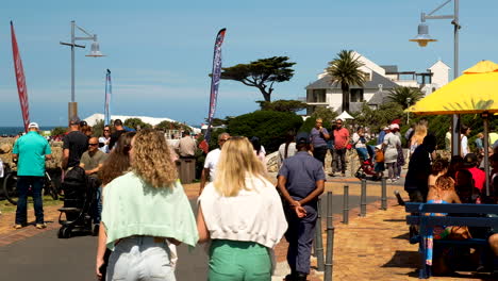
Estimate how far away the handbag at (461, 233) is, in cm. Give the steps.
Endpoints: (448, 236), (472, 236)
Actual size ≈ 25.9 cm
Size in pixels = 472 − 448 = 24 px
Focal length ≈ 870 px
Depth = focal length × actual size ÷ size in pixels = 870 × 25.9 ÷ 24 = 938.9 cm
